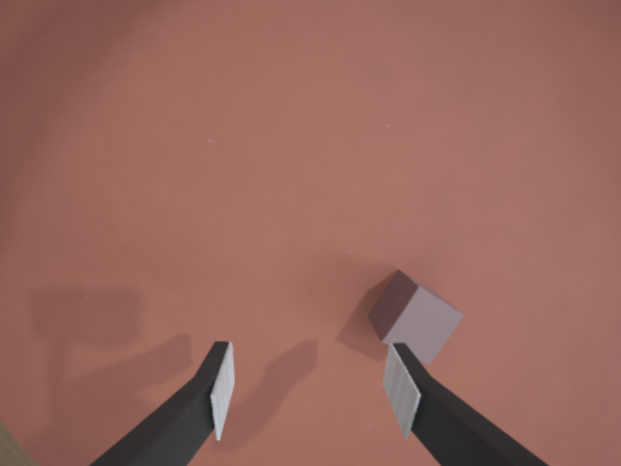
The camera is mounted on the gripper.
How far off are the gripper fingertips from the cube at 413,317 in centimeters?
My estimate: 5.5 centimeters.
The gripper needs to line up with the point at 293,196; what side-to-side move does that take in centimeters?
Something like 0.7 centimeters left.
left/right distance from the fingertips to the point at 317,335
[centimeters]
0.7 centimeters right, more or less.
